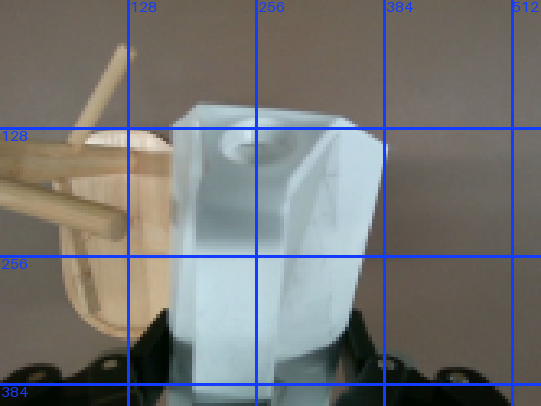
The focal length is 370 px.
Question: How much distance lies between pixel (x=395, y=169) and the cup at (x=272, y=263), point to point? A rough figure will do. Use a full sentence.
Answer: Pixel (x=395, y=169) and the cup at (x=272, y=263) are 34 cm apart.

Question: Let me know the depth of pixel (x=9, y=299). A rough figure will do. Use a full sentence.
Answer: Pixel (x=9, y=299) lies at roughly 38 cm from the camera.

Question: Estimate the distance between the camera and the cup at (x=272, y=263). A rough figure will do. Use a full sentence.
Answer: The cup at (x=272, y=263) lies at roughly 9 cm from the camera.

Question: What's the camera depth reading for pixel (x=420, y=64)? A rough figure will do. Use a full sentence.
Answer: Pixel (x=420, y=64) is at a depth of 39 cm.

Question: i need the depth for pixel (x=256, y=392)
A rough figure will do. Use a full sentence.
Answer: Pixel (x=256, y=392) sits 10 cm from the camera.

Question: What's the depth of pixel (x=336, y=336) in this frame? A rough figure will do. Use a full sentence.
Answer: Measured from the camera, pixel (x=336, y=336) is 13 cm away.

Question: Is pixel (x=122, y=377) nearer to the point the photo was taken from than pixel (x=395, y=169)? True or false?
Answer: true

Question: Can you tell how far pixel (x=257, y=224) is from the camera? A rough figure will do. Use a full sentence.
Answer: The range from the camera to pixel (x=257, y=224) is 9 cm.

